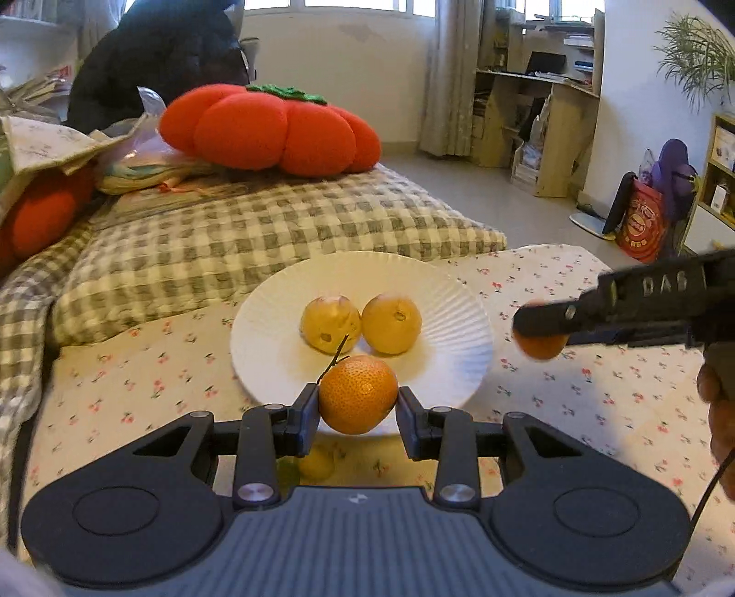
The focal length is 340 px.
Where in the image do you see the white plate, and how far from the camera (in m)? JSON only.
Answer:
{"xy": [432, 294], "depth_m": 0.321}

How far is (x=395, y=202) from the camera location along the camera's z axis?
0.426 meters

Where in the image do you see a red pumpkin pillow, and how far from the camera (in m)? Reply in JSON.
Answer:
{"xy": [271, 129], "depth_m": 0.388}

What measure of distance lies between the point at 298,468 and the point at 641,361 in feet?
1.243

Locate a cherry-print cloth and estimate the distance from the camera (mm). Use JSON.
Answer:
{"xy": [597, 404], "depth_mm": 256}

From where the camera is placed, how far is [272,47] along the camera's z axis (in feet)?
5.294

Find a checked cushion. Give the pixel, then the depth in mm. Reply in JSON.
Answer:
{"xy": [257, 230], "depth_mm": 367}

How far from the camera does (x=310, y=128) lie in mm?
414

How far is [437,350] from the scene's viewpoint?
0.281 metres

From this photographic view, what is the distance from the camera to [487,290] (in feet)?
1.280

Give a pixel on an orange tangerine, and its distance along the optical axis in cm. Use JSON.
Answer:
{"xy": [357, 394], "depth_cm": 13.8}

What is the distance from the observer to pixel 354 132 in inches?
18.57

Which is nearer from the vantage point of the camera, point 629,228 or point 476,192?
point 629,228

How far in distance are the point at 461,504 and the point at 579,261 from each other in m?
0.532

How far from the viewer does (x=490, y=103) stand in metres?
1.866

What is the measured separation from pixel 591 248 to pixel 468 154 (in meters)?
1.254

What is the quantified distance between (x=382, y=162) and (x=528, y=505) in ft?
7.496

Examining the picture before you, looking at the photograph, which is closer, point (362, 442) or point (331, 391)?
point (331, 391)

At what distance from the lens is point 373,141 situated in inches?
19.90

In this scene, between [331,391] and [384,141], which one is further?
[384,141]

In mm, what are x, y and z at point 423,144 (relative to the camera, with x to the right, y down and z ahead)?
(468, -1206, 2189)

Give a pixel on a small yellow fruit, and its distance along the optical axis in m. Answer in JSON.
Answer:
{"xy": [317, 464], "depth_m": 0.207}

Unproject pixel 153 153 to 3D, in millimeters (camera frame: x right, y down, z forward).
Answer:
(-347, -275, 460)
